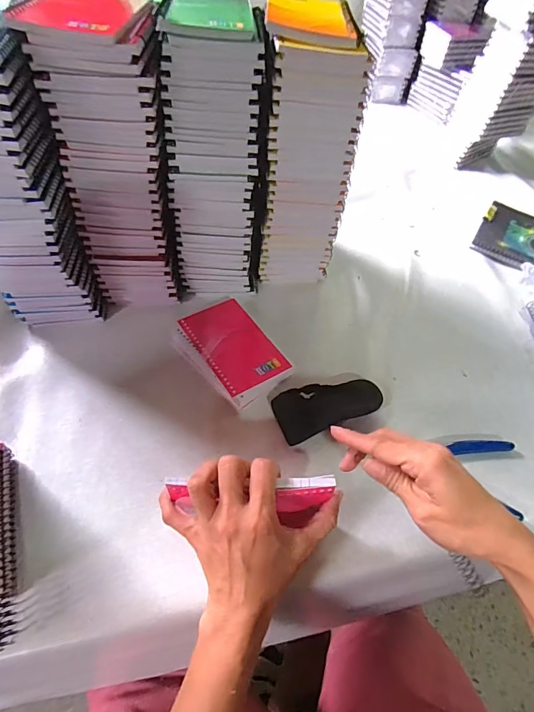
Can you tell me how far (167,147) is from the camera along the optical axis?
40.1cm

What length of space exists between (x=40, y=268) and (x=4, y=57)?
7.39 inches

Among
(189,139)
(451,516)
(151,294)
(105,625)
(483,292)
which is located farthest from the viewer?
(483,292)

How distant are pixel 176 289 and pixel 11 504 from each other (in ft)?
0.938

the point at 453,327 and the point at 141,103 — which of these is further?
the point at 453,327

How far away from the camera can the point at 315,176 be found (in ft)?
1.436

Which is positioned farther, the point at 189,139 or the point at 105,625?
the point at 189,139

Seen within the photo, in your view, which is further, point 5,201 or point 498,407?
point 498,407

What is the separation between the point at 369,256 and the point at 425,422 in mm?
301

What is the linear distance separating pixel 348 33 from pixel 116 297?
372 mm

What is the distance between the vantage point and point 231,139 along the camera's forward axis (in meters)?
0.398

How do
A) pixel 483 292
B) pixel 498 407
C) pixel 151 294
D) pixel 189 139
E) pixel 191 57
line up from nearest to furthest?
pixel 191 57, pixel 189 139, pixel 498 407, pixel 151 294, pixel 483 292

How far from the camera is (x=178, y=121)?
0.386 m

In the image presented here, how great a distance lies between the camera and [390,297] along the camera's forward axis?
0.580 metres

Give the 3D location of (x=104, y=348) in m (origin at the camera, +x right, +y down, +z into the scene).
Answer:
(-0.192, -0.009, 0.482)

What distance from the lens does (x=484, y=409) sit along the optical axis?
0.450m

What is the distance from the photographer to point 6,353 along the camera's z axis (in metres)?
0.500

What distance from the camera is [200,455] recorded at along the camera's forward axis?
1.316 feet

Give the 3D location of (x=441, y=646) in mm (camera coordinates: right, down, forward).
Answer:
(210, 349, 464)

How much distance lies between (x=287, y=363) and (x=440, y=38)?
2.695 ft

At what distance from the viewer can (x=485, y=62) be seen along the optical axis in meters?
0.714

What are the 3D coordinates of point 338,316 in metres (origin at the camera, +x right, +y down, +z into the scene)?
(0.098, -0.054, 0.544)

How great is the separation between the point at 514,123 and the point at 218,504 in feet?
2.956
